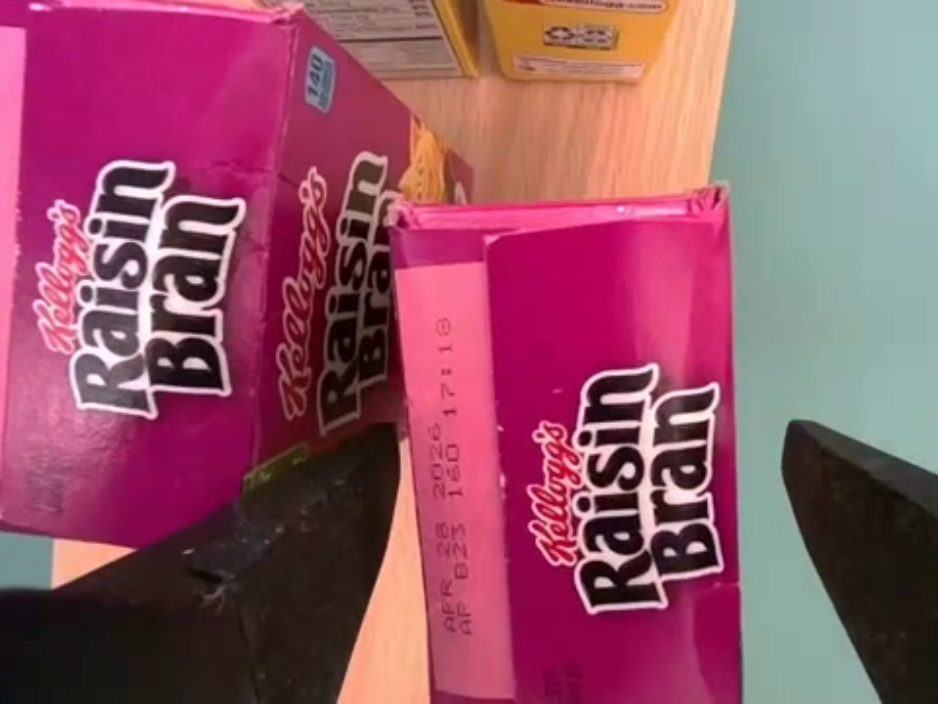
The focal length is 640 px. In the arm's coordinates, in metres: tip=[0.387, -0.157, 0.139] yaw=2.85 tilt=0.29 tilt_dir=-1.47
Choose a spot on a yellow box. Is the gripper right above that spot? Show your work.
Yellow box: at (565, 40)
Spot straight below the gripper: (612, 462)
Error right in the image: about -0.013 m
Error up in the image: about 0.090 m
Image right, in the arm's axes = (cos(yaw), sin(yaw)) = (cos(2.85), sin(2.85)) = (-0.958, 0.287)
Image up, in the arm's axes = (-sin(yaw), cos(yaw)) = (-0.287, -0.958)
Move = error right * image right + error up * image up = -0.013 * (-0.958, 0.287) + 0.090 * (-0.287, -0.958) = (-0.013, -0.090) m
Goal = tip + move = (0.387, -0.157) + (-0.013, -0.090) = (0.374, -0.247) m
Length of the move = sqrt((-0.013)^2 + (-0.090)^2) = 0.091 m
Lined up (within 0.02 m)? 0.091 >= 0.02, so no
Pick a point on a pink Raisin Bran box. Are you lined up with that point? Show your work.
Pink Raisin Bran box: at (565, 319)
Spot straight below the gripper: (612, 462)
Error right in the image: about -0.006 m
Error up in the image: about 0.025 m
Image right, in the arm's axes = (cos(yaw), sin(yaw)) = (cos(2.85), sin(2.85)) = (-0.958, 0.287)
Image up, in the arm's axes = (-sin(yaw), cos(yaw)) = (-0.287, -0.958)
Move = error right * image right + error up * image up = -0.006 * (-0.958, 0.287) + 0.025 * (-0.287, -0.958) = (-0.001, -0.026) m
Goal = tip + move = (0.387, -0.157) + (-0.001, -0.026) = (0.386, -0.183) m
Length of the move = sqrt((-0.001)^2 + (-0.026)^2) = 0.026 m
Lined up (within 0.02 m)? 0.026 >= 0.02, so no
